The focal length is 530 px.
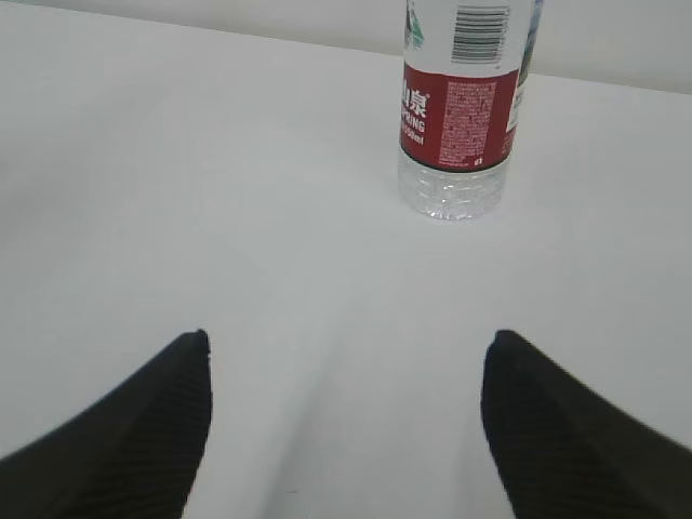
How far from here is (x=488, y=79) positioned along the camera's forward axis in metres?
0.249

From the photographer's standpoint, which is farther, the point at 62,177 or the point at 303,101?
the point at 303,101

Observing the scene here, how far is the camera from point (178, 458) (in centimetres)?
9.5

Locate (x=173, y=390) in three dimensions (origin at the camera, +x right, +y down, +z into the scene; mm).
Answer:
(-31, 26, 93)

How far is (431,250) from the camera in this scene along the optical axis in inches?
11.50

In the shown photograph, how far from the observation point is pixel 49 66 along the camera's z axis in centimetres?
46.6

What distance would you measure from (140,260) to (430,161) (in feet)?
0.547

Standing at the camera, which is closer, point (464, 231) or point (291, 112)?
point (464, 231)

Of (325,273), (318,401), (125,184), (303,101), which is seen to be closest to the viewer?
(318,401)

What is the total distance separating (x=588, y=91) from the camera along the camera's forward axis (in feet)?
1.374

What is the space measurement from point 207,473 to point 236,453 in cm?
1.3

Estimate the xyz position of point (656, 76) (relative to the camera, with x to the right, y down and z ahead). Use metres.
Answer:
(0.246, -0.131, 0.427)

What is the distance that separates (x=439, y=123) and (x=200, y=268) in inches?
5.77

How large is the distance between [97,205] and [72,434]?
0.913 ft

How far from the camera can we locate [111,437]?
75 mm

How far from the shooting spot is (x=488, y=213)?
31.4 centimetres

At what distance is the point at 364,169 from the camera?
0.349m

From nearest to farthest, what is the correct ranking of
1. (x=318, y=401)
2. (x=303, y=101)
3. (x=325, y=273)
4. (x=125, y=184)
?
(x=318, y=401), (x=325, y=273), (x=125, y=184), (x=303, y=101)

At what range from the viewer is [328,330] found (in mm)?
254

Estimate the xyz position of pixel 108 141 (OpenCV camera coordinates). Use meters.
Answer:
(-0.169, -0.070, 0.378)

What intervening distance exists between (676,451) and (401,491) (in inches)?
5.73

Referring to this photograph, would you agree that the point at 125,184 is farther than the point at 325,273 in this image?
Yes

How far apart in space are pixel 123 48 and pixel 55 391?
36.4cm
